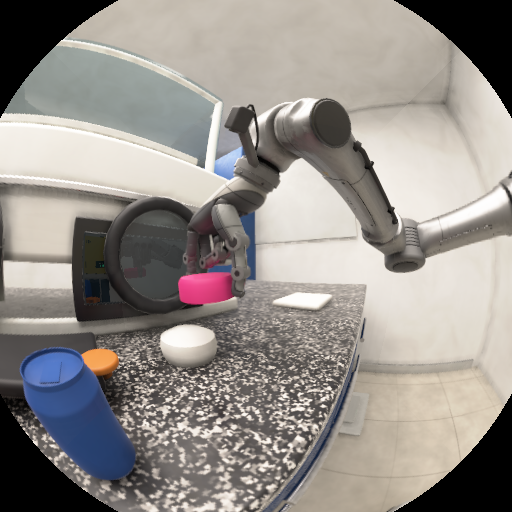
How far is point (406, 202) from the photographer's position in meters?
1.054

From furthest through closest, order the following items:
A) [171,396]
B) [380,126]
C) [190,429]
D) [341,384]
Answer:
[380,126] → [341,384] → [171,396] → [190,429]

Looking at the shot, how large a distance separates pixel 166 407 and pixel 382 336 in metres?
1.666

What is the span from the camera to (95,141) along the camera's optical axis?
0.216 meters

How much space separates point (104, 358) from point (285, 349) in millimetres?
285

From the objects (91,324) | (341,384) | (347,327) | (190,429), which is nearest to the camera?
(190,429)

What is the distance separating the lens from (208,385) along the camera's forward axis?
178mm

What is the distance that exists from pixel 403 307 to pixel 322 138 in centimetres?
159.4

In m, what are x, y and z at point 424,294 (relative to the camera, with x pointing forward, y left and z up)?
(0.941, -1.389, -0.317)

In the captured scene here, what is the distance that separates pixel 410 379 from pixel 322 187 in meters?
1.987

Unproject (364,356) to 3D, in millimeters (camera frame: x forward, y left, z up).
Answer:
(1210, -1000, -926)

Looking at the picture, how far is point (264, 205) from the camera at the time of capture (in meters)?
1.927

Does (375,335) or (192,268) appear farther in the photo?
(375,335)

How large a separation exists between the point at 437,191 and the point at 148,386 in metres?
1.977

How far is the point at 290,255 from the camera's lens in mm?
1741

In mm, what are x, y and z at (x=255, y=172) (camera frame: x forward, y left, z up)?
(189, 1, 97)

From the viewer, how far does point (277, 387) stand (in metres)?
0.178

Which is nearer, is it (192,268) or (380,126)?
(192,268)

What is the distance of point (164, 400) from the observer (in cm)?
13.3

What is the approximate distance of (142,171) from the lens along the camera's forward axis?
1.091ft

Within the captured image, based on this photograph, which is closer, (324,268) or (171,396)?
(171,396)

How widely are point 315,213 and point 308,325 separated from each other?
1364 mm

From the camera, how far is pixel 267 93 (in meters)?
1.208
